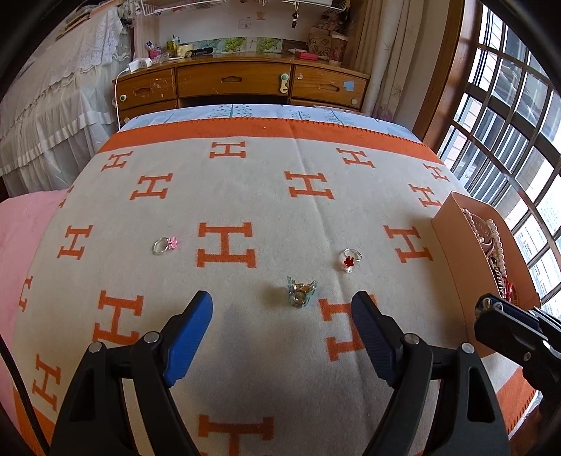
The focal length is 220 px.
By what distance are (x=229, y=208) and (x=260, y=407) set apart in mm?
161

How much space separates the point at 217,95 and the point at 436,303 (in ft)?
3.269

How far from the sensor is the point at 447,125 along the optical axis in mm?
570

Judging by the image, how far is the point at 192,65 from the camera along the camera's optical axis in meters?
0.629

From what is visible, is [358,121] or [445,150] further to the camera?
[445,150]

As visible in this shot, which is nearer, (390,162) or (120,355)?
(120,355)

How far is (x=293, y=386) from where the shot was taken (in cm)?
10.9

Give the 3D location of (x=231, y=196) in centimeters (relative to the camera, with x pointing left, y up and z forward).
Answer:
(4.6, 4.0, 20.3)

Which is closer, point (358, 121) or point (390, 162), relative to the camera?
point (390, 162)

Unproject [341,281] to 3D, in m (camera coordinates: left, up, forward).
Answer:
(-0.048, -0.033, 0.158)

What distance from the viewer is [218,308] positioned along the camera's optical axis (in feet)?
0.448

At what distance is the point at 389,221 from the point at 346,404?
175 mm

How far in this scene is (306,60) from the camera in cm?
69.5

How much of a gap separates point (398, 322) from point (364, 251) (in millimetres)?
68

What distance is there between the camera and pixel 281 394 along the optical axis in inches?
4.15

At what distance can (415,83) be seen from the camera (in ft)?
1.935

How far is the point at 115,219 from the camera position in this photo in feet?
0.566

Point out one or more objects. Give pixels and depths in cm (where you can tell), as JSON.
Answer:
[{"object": "orange-patterned blanket", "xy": [245, 196], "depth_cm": 20.4}, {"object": "window", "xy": [508, 140]}, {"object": "wooden dresser", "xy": [242, 82], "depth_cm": 72.3}]
